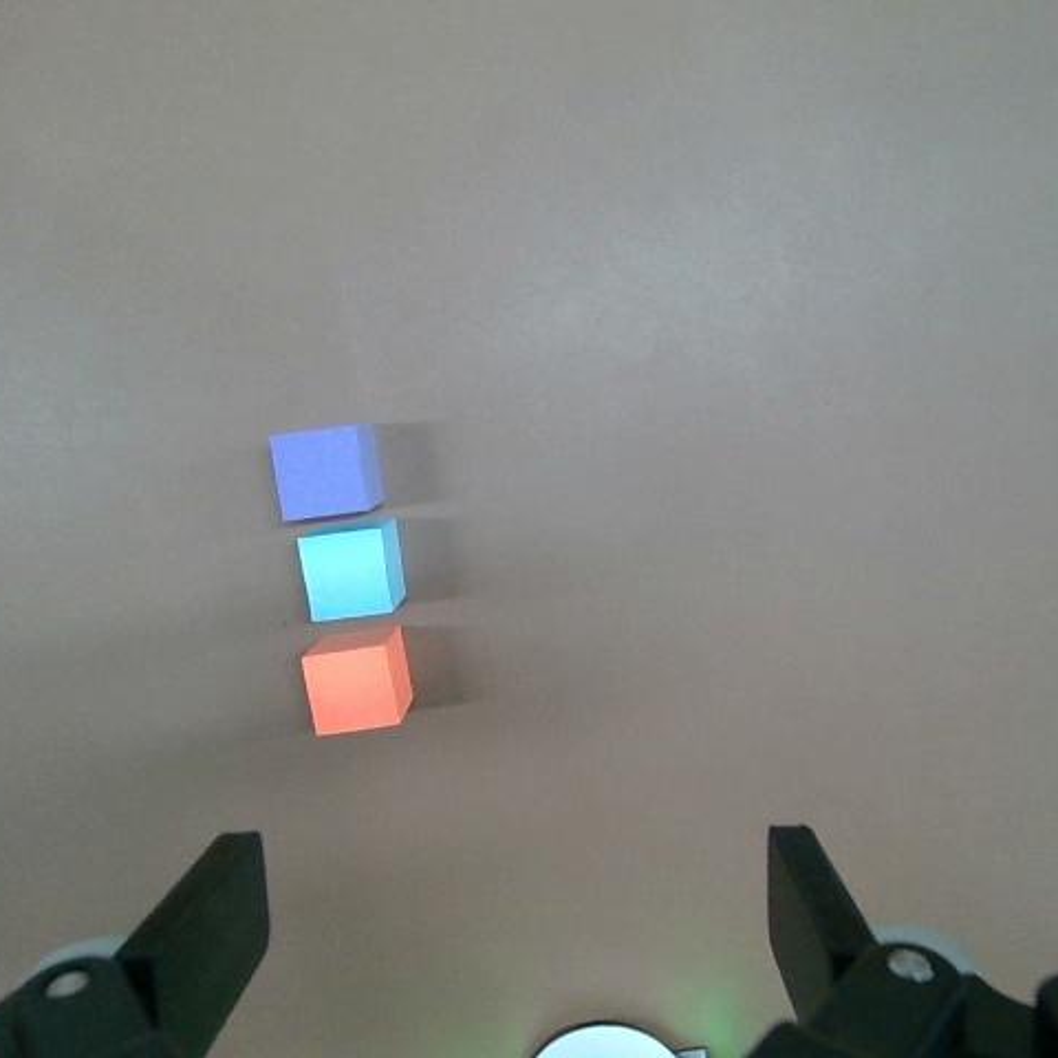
Assuming x increases rightward, does the orange block seen at (x=355, y=671) have a smaller x-coordinate than the image's centre pixel?
yes
Which way should I slide the picture under the crop box to centre the sky-blue block seen at (x=351, y=563), left or right?
right
